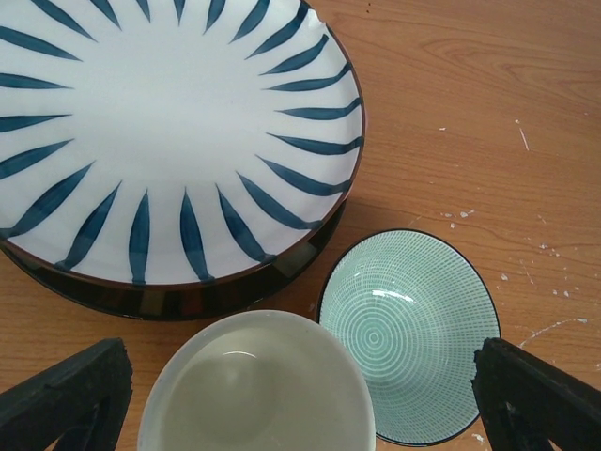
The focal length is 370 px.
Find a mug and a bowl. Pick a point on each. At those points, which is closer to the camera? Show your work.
Mug: at (264, 381), depth ≈ 22.2 cm
Bowl: at (408, 305), depth ≈ 24.6 cm
Depths: 22.2 < 24.6
Closer to the camera: mug
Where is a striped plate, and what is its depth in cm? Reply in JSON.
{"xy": [182, 135], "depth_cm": 18.7}
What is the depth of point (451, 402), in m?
0.207
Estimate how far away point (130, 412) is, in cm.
19.9
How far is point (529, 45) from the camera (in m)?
0.395
